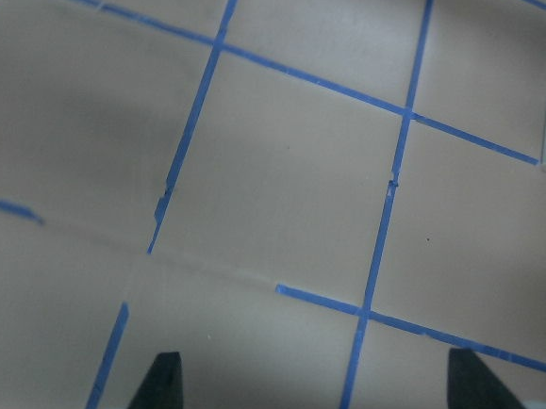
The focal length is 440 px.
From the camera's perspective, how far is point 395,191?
50.6 cm

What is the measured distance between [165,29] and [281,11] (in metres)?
0.140

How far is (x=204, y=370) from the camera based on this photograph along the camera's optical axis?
42.8cm

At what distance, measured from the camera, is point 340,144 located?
505mm

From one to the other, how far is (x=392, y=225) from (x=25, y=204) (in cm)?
38.3

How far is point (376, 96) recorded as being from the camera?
0.527 metres

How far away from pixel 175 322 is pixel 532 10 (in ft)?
2.044

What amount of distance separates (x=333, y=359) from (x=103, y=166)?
12.18 inches

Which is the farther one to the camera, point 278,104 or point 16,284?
point 278,104

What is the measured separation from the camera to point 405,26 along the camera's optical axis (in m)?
0.556

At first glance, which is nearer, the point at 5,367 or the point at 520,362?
the point at 5,367

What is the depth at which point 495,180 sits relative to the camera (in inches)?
21.10

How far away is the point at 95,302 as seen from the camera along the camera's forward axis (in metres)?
0.421

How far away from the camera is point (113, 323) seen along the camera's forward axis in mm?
420

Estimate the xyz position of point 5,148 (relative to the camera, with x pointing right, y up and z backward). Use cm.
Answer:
(-26.4, 5.5, -43.2)

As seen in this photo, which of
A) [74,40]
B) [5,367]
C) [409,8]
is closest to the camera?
[5,367]

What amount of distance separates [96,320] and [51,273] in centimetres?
6.2

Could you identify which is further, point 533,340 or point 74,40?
point 533,340

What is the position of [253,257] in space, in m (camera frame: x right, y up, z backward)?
(-0.021, -0.056, -0.459)

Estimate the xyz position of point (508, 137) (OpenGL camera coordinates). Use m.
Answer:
(0.300, 0.086, -0.552)

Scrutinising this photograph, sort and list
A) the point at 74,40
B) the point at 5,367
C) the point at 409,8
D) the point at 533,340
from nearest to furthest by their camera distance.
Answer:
the point at 5,367 < the point at 74,40 < the point at 533,340 < the point at 409,8

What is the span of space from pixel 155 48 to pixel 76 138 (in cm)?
13.1

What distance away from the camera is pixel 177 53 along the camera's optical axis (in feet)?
1.600
